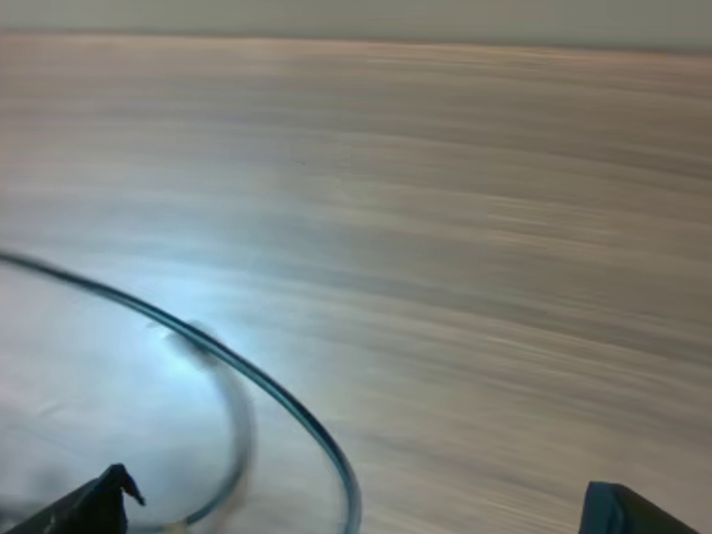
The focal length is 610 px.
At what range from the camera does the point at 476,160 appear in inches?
18.20

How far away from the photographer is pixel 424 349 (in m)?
0.412

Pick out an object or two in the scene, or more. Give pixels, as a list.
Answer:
- curved cable [287,400]

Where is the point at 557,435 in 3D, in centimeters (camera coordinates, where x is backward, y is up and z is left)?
(-36.6, -10.3, -12.3)

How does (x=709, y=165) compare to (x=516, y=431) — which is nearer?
(x=516, y=431)

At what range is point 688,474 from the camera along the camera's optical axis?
13.32 inches

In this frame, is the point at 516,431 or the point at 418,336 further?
the point at 418,336

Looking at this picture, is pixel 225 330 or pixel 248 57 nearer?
pixel 225 330

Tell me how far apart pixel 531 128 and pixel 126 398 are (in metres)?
0.369

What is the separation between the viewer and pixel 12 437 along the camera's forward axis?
0.474m

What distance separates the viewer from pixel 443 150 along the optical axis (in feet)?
1.555

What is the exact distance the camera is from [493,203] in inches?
17.47

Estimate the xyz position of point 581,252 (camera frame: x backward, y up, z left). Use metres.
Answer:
(-0.410, 0.010, -0.153)

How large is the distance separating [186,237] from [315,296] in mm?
133

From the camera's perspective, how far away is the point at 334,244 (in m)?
0.466

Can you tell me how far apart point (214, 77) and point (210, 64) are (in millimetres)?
19

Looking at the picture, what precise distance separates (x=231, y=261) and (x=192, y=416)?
4.89 inches

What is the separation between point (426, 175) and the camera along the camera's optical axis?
0.469 meters
